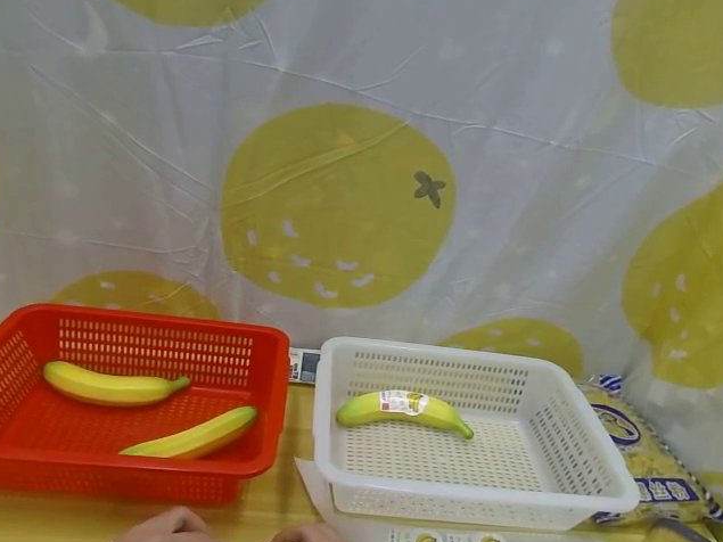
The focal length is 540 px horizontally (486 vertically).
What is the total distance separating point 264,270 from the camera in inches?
30.72

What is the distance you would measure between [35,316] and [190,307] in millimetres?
209

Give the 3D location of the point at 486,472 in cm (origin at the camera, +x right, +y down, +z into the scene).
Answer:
(16.0, 28.6, 68.4)

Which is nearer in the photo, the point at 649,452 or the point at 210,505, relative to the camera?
the point at 210,505

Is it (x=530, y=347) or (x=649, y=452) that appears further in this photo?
(x=530, y=347)

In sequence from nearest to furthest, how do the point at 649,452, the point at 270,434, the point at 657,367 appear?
1. the point at 270,434
2. the point at 649,452
3. the point at 657,367

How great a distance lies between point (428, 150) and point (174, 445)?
1.635 feet

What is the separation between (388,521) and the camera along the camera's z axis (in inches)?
22.47

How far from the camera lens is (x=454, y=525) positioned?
23.38 inches

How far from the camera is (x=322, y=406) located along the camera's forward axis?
0.61 m

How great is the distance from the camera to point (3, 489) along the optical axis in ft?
1.78

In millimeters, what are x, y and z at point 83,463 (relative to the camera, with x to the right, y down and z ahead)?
(-278, 214, 528)

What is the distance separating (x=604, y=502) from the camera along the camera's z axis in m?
0.59

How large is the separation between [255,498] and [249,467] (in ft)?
0.33

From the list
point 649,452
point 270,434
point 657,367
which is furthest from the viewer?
point 657,367

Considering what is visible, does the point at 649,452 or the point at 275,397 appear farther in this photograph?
the point at 649,452

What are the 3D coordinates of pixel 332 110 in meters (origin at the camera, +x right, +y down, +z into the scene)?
(-0.036, -0.218, 0.665)

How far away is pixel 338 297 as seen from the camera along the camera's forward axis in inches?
32.10

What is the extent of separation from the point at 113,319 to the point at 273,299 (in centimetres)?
22.2

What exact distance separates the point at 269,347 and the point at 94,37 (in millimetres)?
447

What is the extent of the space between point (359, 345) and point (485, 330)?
22.4 centimetres

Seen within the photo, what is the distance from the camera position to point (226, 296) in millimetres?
804

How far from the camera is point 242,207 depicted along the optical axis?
72.3 cm
